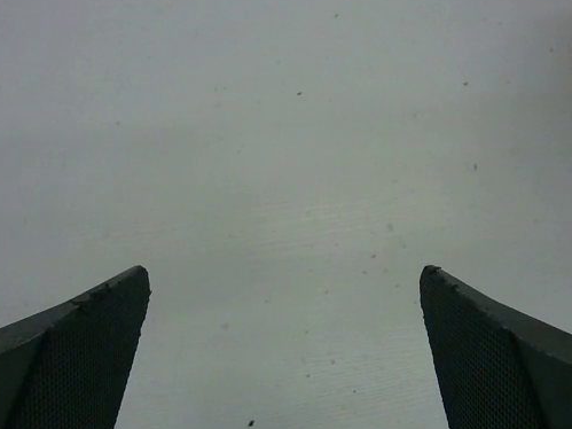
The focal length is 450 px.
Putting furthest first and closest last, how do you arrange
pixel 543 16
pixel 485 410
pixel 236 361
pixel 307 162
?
1. pixel 543 16
2. pixel 307 162
3. pixel 236 361
4. pixel 485 410

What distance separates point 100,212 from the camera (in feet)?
1.20

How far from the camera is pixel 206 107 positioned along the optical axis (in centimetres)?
38.8

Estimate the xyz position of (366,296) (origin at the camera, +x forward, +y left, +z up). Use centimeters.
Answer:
(36.9, -6.7, -6.8)

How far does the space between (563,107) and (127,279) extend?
0.43 m

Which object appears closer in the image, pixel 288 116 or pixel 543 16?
pixel 288 116

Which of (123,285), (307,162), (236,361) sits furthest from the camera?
(307,162)

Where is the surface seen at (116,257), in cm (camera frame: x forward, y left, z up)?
(36.0, 13.5, -3.4)

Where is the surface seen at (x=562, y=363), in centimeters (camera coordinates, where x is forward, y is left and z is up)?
(7.0, -4.5, -2.4)

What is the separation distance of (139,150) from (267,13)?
16.9 cm

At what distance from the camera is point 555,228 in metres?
0.39

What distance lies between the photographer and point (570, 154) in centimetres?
40.6

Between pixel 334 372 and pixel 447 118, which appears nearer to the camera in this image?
pixel 334 372

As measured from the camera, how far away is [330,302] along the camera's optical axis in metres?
0.37

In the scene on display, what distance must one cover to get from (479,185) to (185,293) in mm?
272

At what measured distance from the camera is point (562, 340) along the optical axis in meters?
0.09

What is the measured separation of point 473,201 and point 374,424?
20.9cm

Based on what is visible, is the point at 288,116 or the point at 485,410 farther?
the point at 288,116

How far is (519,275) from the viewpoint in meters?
0.38

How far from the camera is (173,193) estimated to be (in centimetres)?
37.3

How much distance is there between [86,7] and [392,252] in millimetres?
339

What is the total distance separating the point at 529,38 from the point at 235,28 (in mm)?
281

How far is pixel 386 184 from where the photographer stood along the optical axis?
387 mm
